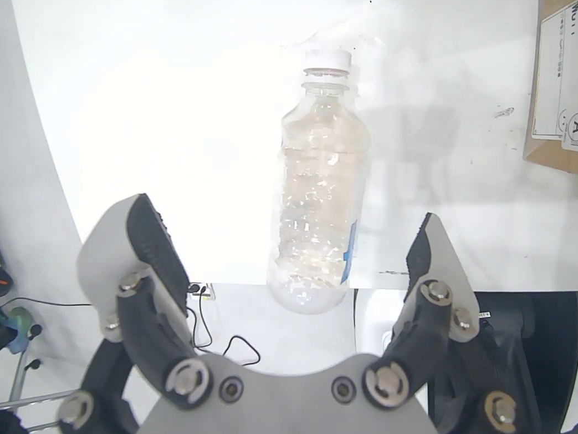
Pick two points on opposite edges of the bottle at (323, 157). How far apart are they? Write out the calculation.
Actual span ~ 17.5 cm
Endpoints: (308, 313), (334, 50)
Apparent span = sqrt((334 - 308)**2 + (313 - 50)**2) = 264 px
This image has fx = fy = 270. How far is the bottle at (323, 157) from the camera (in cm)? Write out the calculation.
Depth = focal length * actual span / apparent span = 270 * 17.5 / 264 = 17.9 cm
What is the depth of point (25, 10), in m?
0.24
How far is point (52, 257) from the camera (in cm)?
124.2
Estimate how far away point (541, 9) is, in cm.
15.3
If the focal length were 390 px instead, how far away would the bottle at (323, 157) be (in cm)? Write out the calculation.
Depth = focal length * actual span / apparent span = 390 * 17.5 / 264 = 25.9 cm
